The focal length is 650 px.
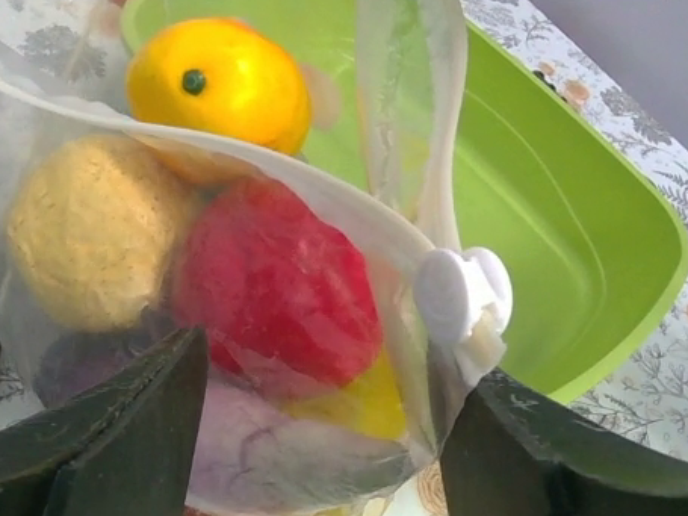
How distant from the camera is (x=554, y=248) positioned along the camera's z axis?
0.511m

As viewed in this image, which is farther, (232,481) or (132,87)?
(132,87)

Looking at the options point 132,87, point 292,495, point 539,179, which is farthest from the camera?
point 539,179

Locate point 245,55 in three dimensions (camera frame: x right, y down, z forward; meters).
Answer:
(-0.029, -0.060, 0.192)

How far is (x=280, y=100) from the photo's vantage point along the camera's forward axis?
7.76 inches

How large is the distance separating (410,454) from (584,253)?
40.8cm

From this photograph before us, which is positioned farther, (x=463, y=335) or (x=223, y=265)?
(x=223, y=265)

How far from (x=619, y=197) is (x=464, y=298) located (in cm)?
41.8

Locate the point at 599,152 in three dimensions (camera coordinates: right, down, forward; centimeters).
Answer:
(18.6, -7.7, 47.8)

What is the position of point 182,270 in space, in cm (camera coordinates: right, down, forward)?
(-3.8, 0.3, 15.1)

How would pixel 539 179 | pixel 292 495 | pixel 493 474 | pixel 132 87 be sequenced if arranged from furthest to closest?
pixel 539 179 > pixel 132 87 > pixel 292 495 > pixel 493 474

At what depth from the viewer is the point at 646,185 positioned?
46.0 centimetres

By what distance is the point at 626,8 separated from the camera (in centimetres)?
73.4

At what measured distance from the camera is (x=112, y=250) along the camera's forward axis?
0.147m

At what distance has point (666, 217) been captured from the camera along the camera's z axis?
17.64 inches

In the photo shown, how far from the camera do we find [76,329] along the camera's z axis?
153 millimetres

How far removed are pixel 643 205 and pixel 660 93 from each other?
1.109ft

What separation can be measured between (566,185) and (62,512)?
19.17 inches

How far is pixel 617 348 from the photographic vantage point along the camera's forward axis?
352 millimetres

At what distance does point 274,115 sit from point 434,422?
109 mm

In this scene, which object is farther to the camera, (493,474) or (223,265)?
(223,265)

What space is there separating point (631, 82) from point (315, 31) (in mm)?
630

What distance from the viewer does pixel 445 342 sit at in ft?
0.361
